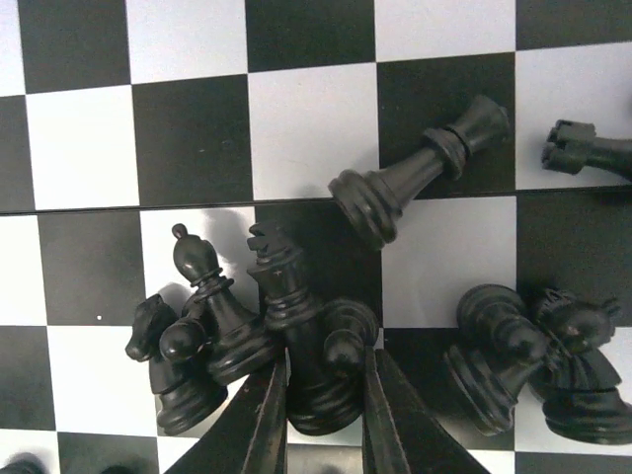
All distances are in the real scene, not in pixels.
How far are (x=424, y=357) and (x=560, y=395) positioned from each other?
2.9 cm

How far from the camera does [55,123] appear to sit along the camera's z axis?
104 mm

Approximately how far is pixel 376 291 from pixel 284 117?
49 millimetres

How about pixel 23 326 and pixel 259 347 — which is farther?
pixel 23 326

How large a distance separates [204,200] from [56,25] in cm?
6.2

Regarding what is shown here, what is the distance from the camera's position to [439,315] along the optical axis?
94mm

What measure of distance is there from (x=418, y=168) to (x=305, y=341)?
0.044 metres

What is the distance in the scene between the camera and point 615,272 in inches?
3.48

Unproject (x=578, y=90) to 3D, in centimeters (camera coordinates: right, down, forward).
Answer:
(6.0, -3.3, 8.6)

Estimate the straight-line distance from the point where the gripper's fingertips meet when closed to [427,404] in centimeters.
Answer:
2.7

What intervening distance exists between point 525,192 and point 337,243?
1.80 inches

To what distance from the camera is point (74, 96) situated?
10.2 centimetres

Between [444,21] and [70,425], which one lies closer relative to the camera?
[444,21]

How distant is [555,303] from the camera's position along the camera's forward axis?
0.083 metres

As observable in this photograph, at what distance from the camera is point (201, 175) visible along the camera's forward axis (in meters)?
0.099

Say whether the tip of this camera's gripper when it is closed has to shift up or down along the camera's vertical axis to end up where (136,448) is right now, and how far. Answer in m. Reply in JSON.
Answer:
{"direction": "down", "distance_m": 0.026}

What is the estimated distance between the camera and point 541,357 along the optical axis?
0.232 ft

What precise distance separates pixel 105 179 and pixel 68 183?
0.011 m

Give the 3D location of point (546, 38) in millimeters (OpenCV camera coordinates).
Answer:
(53, -45, 86)

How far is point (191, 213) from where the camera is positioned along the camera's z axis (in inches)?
3.95

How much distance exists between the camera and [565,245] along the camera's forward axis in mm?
89

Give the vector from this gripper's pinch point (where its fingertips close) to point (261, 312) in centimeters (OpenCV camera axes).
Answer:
(-1.6, -1.4, 0.4)

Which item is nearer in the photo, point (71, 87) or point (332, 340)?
point (332, 340)

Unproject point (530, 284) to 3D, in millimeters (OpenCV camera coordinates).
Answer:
(52, 11, 91)

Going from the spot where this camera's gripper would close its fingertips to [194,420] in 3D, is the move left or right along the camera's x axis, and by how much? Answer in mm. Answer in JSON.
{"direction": "left", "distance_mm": 30}
